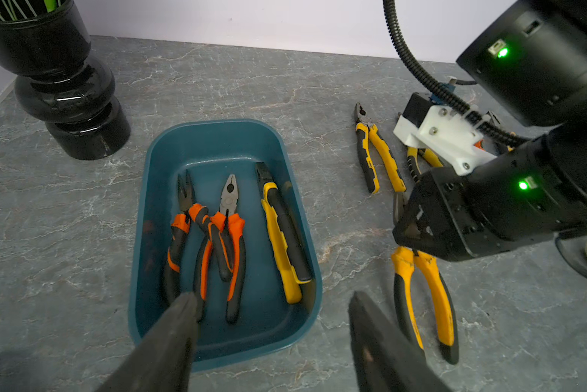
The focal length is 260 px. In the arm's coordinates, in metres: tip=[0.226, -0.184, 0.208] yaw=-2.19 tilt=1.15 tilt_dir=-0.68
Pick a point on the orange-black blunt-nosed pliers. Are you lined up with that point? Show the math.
Orange-black blunt-nosed pliers: pixel (227, 220)
Going straight down, the gripper lands at: (247, 346)
Error right in the picture ≈ -0.026 m
Error up in the picture ≈ 0.125 m
Picture right, in the arm's axes = (cos(yaw), sin(yaw)) = (cos(-2.19), sin(-2.19)) = (-0.580, -0.814)
Picture up, in the arm's axes = (-sin(yaw), cos(yaw)) = (0.814, -0.580)
Move = error right * picture right + error up * picture up = -0.026 * (-0.580, -0.814) + 0.125 * (0.814, -0.580) = (0.117, -0.051) m
New position = tip + move = (0.226, -0.184) + (0.117, -0.051) = (0.343, -0.235) m
Length of the move = sqrt(0.117^2 + (-0.051)^2) = 0.128 m
Lined up (within 0.02 m)? 0.128 >= 0.02, so no
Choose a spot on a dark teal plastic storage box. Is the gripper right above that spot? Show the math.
Dark teal plastic storage box: pixel (217, 148)
Going straight down, the gripper lands at: (247, 346)
Error right in the picture ≈ -0.049 m
Error up in the picture ≈ 0.223 m
Picture right, in the arm's axes = (cos(yaw), sin(yaw)) = (cos(-2.19), sin(-2.19)) = (-0.580, -0.814)
Picture up, in the arm's axes = (-sin(yaw), cos(yaw)) = (0.814, -0.580)
Move = error right * picture right + error up * picture up = -0.049 * (-0.580, -0.814) + 0.223 * (0.814, -0.580) = (0.210, -0.089) m
New position = tip + move = (0.226, -0.184) + (0.210, -0.089) = (0.436, -0.273) m
Length of the move = sqrt(0.210^2 + (-0.089)^2) = 0.228 m
Lined up (within 0.02 m)? 0.228 >= 0.02, so no
